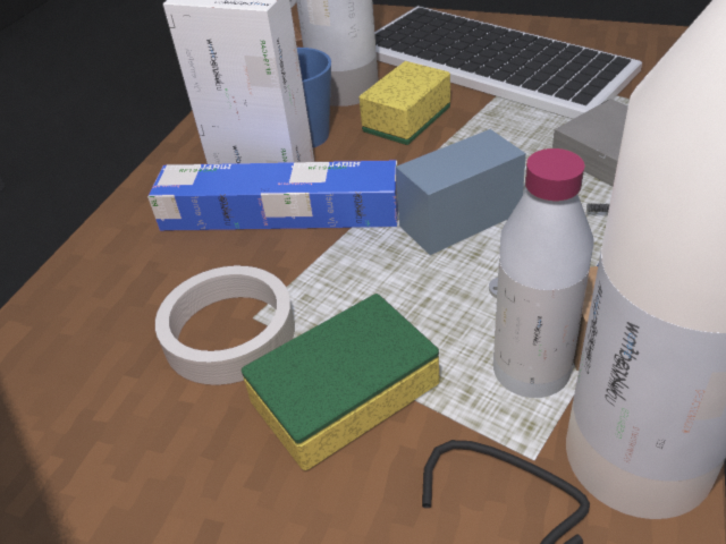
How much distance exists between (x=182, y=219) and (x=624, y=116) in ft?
1.349

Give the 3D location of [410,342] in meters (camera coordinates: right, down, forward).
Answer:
(0.030, 0.046, 0.459)

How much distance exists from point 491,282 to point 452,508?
7.39 inches

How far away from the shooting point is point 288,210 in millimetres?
599

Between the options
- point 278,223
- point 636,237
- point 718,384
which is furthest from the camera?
point 278,223

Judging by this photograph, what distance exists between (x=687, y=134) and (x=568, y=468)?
9.50 inches

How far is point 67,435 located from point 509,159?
37.3cm

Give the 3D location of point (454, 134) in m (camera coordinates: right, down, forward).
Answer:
(0.091, -0.137, 0.705)

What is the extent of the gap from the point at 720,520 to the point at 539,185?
0.708 ft

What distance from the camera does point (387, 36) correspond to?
844 mm

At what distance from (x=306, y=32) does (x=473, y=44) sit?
0.673ft

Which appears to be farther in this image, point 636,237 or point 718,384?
point 718,384

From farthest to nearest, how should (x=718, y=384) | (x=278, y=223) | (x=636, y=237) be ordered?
1. (x=278, y=223)
2. (x=718, y=384)
3. (x=636, y=237)

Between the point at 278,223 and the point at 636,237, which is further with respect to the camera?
the point at 278,223

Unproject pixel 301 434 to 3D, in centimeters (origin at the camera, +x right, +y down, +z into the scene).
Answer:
(-3.6, 9.4, 41.5)

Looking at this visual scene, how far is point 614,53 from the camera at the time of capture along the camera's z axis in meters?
0.806

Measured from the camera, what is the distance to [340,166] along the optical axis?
61.1 centimetres

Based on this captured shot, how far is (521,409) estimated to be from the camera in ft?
1.492

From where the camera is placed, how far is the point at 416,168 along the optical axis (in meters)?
0.557

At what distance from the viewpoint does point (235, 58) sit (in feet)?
1.899

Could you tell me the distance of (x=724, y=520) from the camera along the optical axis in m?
0.388

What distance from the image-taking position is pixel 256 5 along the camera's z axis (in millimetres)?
550
